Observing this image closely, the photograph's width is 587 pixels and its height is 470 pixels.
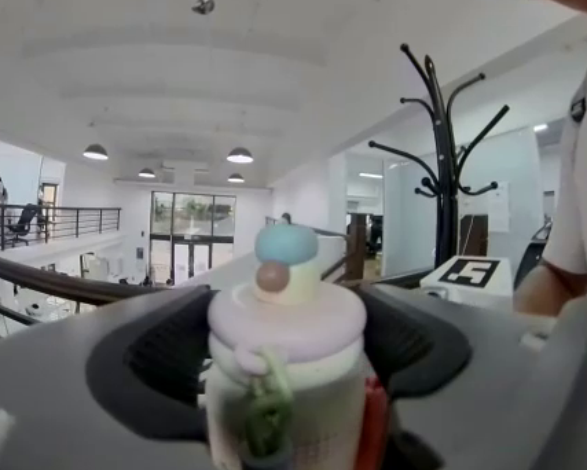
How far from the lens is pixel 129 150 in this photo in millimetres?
4400

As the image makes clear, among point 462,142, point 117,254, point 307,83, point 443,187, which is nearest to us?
point 443,187

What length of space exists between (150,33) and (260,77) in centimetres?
176.3

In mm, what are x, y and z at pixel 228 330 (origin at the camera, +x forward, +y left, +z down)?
(71, 22, 34)

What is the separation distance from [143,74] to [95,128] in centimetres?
229.5

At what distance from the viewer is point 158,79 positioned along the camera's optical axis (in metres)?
2.376

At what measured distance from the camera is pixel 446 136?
408 millimetres

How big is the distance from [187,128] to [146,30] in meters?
2.407

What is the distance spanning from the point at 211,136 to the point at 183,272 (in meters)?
4.181

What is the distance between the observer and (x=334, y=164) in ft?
10.442

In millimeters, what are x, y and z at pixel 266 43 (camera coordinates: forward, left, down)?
(1971, 335, -2483)

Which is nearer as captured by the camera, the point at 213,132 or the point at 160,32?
the point at 160,32

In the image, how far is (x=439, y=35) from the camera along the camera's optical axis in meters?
0.874

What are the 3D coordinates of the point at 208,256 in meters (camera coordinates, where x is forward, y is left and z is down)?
(6.163, 2.599, 0.718)

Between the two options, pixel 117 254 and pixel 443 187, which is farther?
pixel 117 254

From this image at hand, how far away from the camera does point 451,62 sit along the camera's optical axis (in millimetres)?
884

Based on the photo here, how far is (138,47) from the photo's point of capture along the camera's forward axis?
1.647 m

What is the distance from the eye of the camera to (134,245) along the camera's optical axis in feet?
17.713

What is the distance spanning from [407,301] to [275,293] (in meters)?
0.046

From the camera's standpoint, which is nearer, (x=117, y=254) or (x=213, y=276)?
(x=213, y=276)

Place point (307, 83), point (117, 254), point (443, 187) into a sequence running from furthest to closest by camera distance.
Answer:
point (117, 254)
point (307, 83)
point (443, 187)

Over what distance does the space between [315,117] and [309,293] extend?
340.6 centimetres

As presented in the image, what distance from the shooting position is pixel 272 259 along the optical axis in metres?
0.075
